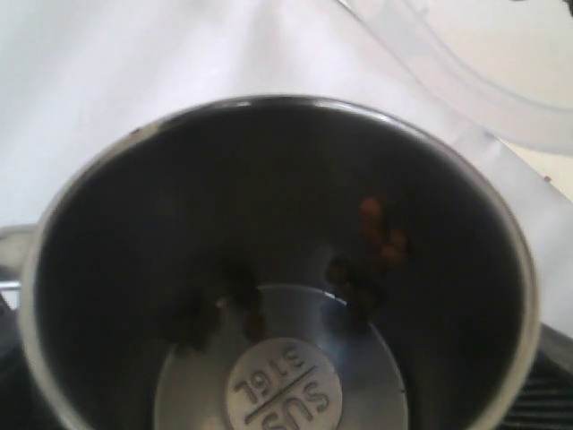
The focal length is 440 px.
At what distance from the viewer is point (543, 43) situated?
336mm

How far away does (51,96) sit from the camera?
475 millimetres

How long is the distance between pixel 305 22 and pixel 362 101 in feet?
0.349

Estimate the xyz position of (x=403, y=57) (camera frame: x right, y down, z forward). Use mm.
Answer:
(132, -153, 494)

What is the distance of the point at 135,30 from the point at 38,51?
10.5cm

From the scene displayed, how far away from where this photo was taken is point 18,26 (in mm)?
472

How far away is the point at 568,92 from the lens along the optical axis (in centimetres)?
36.6

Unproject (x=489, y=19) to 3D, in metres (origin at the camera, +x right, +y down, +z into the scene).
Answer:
(0.164, -0.141, 0.357)

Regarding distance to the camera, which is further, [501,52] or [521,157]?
[521,157]

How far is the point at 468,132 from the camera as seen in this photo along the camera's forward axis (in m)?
0.499

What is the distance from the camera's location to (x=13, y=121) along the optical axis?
1.551 feet

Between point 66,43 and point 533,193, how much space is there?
1.769 ft

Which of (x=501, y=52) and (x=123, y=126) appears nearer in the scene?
(x=501, y=52)

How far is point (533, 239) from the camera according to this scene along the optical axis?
0.504 m

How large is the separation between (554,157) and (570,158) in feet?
0.074

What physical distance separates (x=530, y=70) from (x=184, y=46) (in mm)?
337

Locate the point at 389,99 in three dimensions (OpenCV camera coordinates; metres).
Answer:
(0.117, -0.106, 0.493)

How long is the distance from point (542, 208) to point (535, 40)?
0.234 meters

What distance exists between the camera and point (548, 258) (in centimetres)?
50.4

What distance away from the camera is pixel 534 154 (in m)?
0.495
